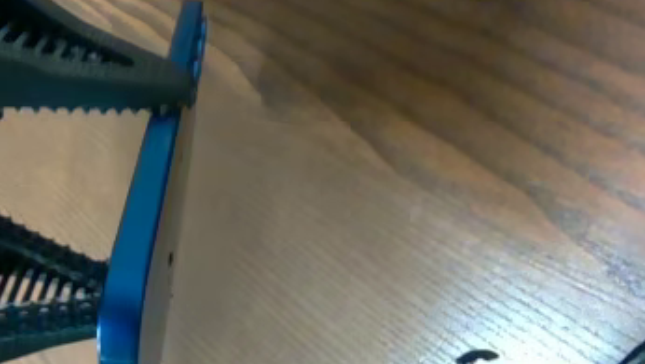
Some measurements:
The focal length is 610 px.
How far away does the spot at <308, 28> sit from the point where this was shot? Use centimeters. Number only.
27.3

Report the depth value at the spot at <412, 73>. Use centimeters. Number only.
24.4

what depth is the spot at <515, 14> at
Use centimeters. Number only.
22.2

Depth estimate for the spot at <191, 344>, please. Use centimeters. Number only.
31.9

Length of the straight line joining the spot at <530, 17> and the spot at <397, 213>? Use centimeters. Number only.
8.3

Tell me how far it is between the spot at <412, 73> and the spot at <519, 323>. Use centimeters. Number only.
10.0

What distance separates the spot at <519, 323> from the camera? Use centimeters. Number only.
22.0

